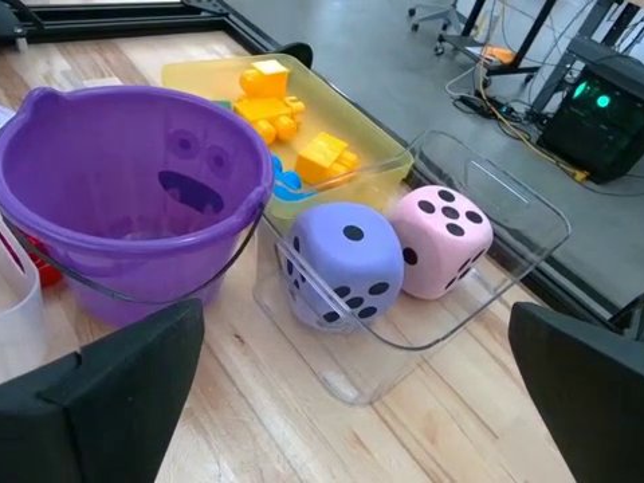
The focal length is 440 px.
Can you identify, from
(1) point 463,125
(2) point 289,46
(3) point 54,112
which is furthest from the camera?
(1) point 463,125

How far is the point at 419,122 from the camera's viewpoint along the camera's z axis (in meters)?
2.588

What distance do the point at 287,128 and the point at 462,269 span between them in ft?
0.907

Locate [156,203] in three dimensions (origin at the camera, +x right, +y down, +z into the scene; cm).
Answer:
(-14.4, -3.3, 37.8)

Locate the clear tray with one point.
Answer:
[494, 281]

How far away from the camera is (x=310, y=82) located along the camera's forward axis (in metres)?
0.569

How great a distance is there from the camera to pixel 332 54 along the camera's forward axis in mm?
3005

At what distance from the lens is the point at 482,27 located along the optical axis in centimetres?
339.1

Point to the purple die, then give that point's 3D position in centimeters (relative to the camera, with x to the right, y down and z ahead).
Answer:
[345, 262], at (1.7, 1.5, 32.2)

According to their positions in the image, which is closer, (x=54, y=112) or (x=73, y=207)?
(x=54, y=112)

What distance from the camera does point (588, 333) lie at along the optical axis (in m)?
0.085

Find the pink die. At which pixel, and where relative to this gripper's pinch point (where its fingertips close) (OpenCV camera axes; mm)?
(446,240), offset (96, -20, 264)

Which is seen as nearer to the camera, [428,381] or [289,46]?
[428,381]

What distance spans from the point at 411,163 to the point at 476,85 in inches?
113.19

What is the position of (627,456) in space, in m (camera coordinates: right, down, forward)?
(0.051, 0.036, 0.073)

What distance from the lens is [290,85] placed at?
0.588 metres

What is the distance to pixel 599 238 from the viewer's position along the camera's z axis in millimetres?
2176

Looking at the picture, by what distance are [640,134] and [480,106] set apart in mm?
909

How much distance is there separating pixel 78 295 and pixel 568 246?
2.212 m

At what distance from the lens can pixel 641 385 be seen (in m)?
0.069
